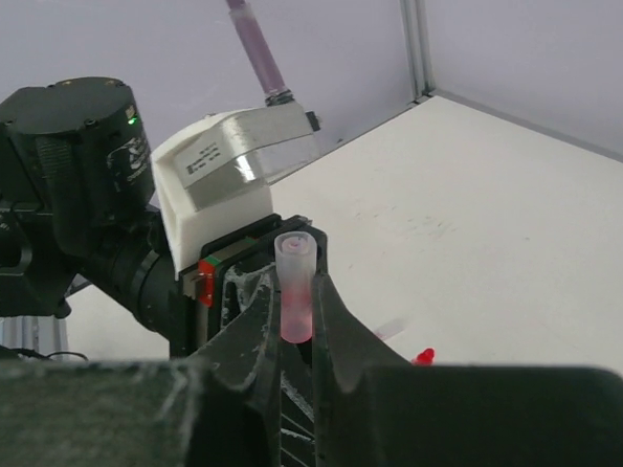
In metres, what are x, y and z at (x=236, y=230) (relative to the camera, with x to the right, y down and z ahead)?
(-0.033, -0.001, 0.199)

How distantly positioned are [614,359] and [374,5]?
24.82 inches

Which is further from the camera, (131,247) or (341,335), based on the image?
(131,247)

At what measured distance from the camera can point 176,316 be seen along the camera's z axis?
0.616 feet

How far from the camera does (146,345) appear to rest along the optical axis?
0.543m

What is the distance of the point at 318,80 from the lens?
0.781 metres

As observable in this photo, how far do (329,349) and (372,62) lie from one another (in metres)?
0.803

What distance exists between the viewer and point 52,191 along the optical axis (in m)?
0.199

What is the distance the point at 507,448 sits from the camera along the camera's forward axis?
0.101ft

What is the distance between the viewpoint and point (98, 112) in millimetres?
193

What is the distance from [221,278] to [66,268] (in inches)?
5.15

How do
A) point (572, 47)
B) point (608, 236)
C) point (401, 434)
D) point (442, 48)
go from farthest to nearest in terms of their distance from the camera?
point (442, 48) → point (572, 47) → point (608, 236) → point (401, 434)

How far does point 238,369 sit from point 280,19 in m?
0.715

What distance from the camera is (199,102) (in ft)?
2.301

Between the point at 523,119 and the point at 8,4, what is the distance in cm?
71.0

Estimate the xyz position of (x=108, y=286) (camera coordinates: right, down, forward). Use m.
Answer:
(-0.105, 0.027, 0.232)

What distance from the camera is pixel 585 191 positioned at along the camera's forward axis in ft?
1.779

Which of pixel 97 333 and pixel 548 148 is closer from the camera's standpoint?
pixel 97 333

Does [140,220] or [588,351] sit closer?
[140,220]

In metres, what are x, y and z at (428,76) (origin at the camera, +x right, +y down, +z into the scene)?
(0.219, -0.293, 0.845)

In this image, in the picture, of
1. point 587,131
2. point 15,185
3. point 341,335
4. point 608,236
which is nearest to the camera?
point 341,335

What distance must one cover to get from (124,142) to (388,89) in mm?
734

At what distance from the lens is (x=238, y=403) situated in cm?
4.4
